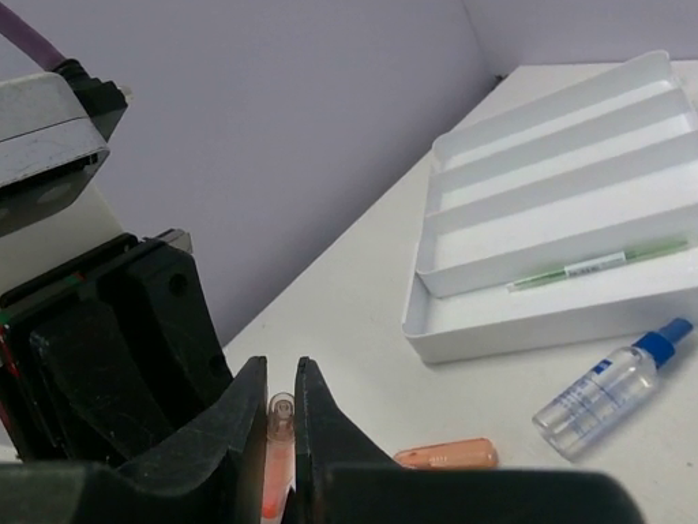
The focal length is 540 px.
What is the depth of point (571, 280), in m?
0.470
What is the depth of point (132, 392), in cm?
16.1
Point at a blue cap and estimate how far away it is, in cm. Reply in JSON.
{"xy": [660, 341], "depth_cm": 36.8}
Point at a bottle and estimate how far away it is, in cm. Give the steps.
Position in the image: (605, 396)
Opposite edges: (548, 442), (692, 326)
Apparent span = √((692 − 548)² + (442 − 326)²) = 185 px
Actual span ≈ 12.8 cm
Distance from the camera = focal length × actual span ÷ apparent span = 540 × 12.8 ÷ 185 = 37.4 cm
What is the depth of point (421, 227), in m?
0.590
